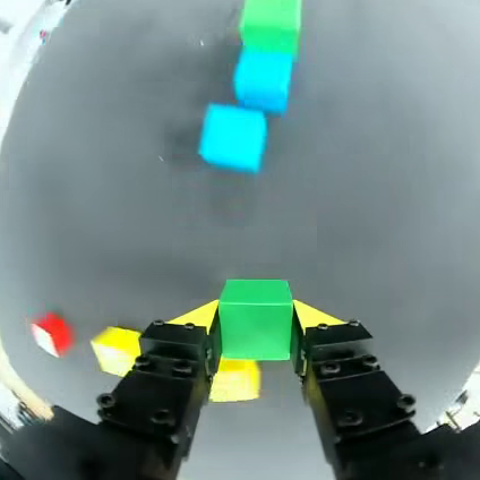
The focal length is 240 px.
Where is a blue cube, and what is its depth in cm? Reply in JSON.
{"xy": [233, 131], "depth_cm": 12.3}
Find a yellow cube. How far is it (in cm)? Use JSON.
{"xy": [114, 346], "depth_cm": 13.4}
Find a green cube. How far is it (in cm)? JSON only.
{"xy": [271, 13], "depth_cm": 9.0}
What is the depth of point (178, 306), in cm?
15.9
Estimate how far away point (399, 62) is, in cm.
14.2
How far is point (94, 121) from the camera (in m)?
0.161
